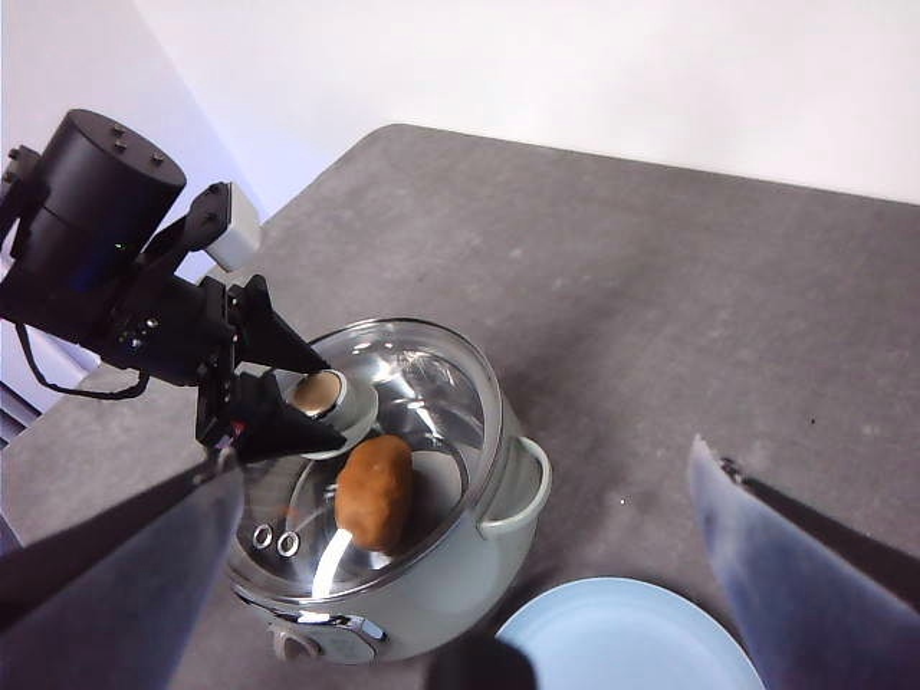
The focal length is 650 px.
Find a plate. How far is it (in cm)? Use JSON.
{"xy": [621, 633], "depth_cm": 46.5}
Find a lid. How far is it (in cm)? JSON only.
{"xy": [433, 381], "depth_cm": 54.6}
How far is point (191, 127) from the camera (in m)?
1.470
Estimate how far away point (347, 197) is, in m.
0.978
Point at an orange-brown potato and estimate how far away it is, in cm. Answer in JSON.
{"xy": [375, 477], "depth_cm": 49.2}
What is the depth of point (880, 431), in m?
0.508
